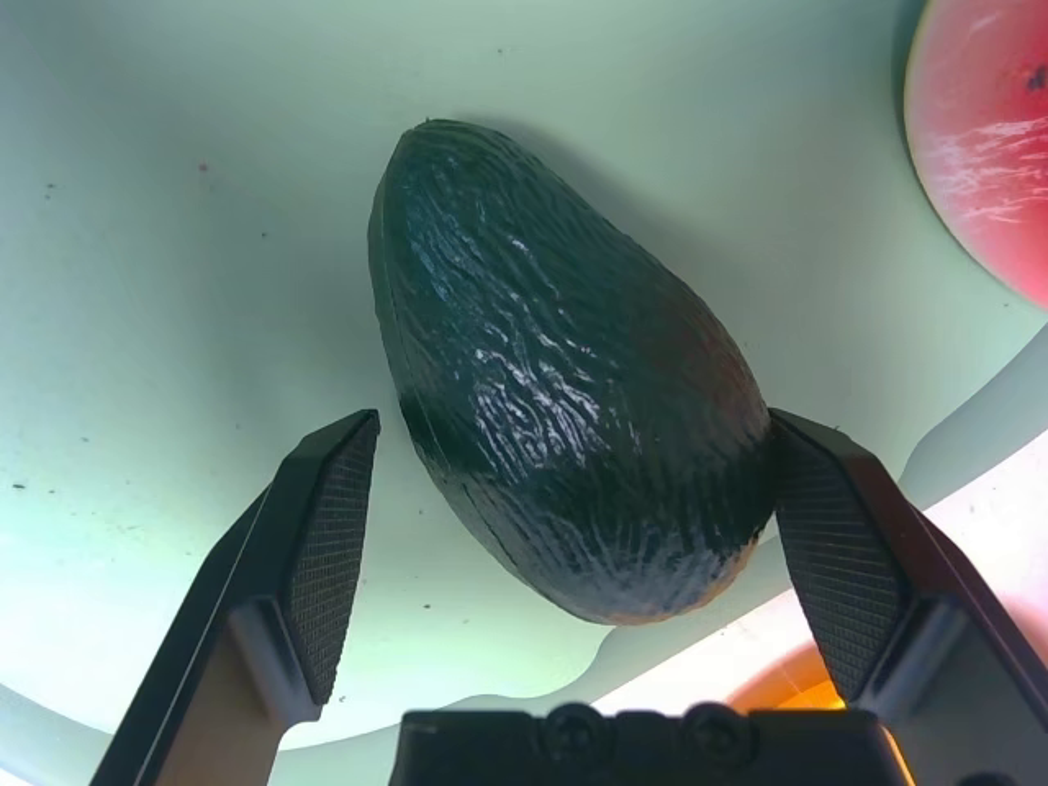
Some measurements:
the dark green avocado at [564, 426] longest visible dimension: 8.7 centimeters
the dark green avocado at [564, 426] real width: 5.4 centimeters
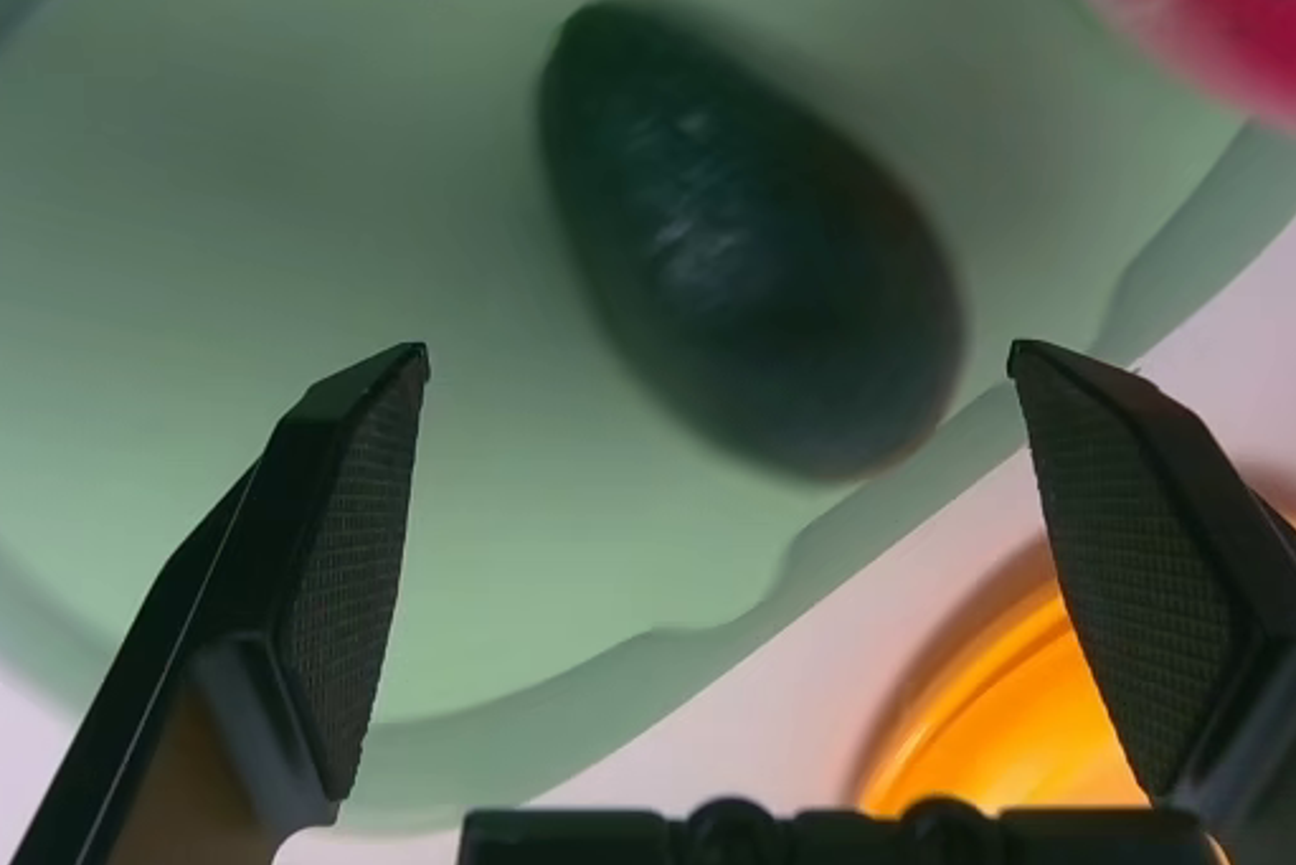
the avocado at [751, 270] longest visible dimension: 10.3 centimeters
the avocado at [751, 270] real width: 5.8 centimeters
